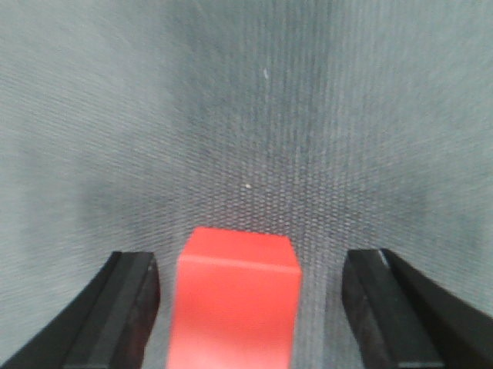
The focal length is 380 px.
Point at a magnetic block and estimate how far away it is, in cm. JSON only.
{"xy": [239, 278], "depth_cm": 9.5}
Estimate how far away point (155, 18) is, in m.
0.115
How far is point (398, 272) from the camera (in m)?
0.096
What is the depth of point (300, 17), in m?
0.116
